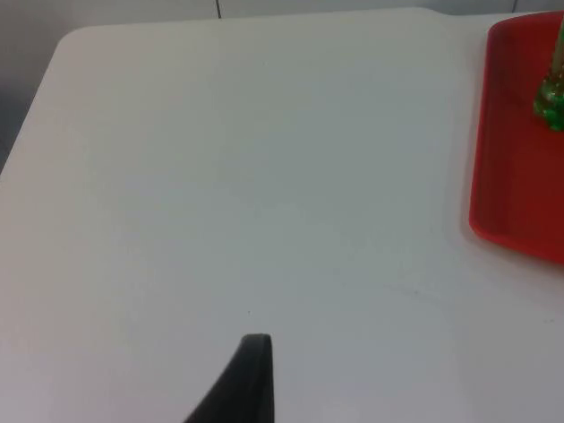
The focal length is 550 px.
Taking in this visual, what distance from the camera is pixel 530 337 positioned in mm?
421

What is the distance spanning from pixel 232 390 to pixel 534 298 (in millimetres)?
416

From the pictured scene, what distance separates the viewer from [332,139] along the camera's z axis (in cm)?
58.0

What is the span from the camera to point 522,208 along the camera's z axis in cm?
50.2

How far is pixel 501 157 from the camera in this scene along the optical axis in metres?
0.545

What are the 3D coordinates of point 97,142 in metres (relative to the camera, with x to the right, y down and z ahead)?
(-0.200, -0.074, 0.600)

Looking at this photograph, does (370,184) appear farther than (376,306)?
Yes

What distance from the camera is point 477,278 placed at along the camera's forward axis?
45.8 centimetres

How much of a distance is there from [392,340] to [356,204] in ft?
0.465

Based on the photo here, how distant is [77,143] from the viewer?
23.66 inches

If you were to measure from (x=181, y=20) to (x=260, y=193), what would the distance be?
0.341 m

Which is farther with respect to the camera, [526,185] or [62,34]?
[62,34]

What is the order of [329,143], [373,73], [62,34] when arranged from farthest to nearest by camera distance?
[62,34] → [373,73] → [329,143]

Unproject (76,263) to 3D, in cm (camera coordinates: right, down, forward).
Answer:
(-18.4, 4.6, 49.5)

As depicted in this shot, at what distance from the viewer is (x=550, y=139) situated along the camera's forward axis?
1.833 feet

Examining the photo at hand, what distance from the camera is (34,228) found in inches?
20.67

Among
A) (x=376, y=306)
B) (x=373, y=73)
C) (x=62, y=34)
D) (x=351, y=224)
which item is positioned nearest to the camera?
(x=376, y=306)

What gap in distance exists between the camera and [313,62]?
67.1 centimetres

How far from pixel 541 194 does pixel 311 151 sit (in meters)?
0.222

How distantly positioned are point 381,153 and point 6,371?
38.8 cm

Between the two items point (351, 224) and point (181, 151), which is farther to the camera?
point (181, 151)

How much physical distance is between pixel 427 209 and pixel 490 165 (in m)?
0.082

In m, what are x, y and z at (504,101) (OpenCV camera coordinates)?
(0.241, -0.119, 0.599)
